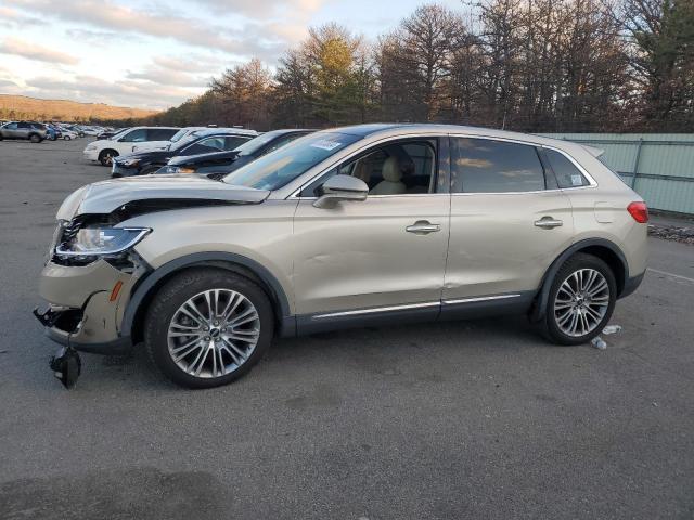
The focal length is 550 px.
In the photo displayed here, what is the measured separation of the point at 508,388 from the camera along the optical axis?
3881 millimetres

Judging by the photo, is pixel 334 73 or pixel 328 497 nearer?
pixel 328 497

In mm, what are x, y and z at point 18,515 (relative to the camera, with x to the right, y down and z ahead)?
(-1438, 1120, 2400)

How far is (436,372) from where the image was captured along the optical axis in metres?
4.09

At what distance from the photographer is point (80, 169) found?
22.8 m

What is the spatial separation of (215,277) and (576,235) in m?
3.00

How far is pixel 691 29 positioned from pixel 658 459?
68.3 feet

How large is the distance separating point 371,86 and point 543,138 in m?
45.5

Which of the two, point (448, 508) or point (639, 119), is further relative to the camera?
point (639, 119)

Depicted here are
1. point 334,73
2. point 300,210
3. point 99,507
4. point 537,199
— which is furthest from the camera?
point 334,73

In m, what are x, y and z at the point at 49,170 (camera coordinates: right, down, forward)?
(-11.73, -3.53, 21.58)

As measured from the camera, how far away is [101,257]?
3.31 metres

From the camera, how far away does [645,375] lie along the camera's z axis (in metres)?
4.20

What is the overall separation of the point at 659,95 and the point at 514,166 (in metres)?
19.3

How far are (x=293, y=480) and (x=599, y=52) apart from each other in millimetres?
24869

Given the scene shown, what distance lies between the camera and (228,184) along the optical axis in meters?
4.17

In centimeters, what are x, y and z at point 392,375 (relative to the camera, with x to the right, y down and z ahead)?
(33, 84, 400)

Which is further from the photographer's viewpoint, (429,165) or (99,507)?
(429,165)

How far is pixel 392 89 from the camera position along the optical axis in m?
39.8

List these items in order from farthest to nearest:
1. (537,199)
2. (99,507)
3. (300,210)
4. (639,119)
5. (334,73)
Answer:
(334,73), (639,119), (537,199), (300,210), (99,507)

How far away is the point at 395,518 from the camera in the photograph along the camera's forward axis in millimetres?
2496

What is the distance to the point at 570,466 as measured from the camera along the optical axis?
297 cm

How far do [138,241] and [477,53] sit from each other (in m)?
29.7
